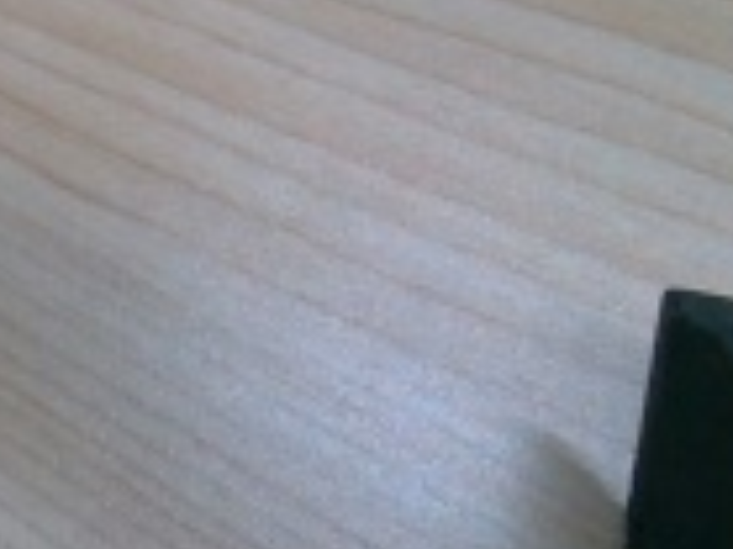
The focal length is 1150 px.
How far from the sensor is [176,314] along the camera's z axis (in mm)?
112

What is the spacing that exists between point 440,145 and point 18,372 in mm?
52

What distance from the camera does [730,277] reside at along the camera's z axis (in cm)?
12.8

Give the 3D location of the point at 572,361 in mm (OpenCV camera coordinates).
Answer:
(19, 8, 119)

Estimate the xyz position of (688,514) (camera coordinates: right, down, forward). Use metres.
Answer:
(0.022, 0.017, 0.089)

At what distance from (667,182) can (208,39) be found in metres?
0.051

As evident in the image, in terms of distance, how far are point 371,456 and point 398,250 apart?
2.3 cm

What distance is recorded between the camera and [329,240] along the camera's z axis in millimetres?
120

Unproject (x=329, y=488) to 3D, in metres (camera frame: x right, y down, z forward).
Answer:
(-0.004, 0.019, 0.107)

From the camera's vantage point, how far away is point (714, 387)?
86mm

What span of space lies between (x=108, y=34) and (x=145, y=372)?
0.137 ft

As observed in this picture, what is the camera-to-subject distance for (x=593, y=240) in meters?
0.127

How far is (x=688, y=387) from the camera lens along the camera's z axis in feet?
0.289

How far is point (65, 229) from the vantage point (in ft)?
0.373

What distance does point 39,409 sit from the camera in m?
0.104

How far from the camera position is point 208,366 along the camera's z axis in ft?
0.361
